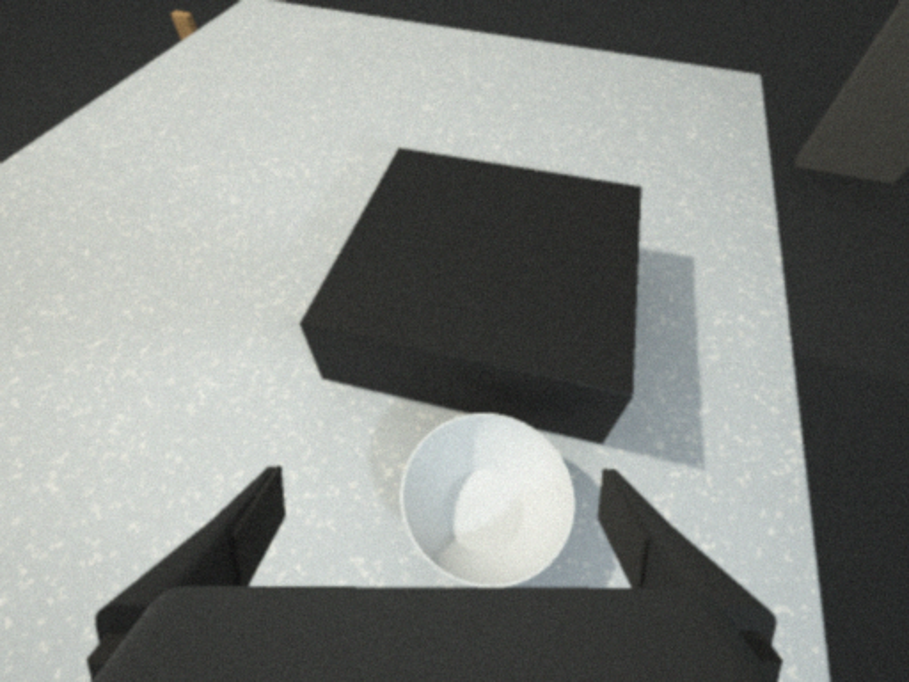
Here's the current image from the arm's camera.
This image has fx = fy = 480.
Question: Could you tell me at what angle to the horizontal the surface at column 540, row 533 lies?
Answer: 53°

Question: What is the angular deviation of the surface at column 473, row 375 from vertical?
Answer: 0°

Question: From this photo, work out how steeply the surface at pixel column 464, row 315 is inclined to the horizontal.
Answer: 0°

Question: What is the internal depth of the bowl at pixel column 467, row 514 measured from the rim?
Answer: 3.2 centimeters

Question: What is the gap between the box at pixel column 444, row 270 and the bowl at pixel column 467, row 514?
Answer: 1.3 centimeters

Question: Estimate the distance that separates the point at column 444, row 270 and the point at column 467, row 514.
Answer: 15.2 centimeters

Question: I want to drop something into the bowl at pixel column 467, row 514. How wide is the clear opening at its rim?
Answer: 9.2 centimeters

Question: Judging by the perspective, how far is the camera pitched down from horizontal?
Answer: 54°

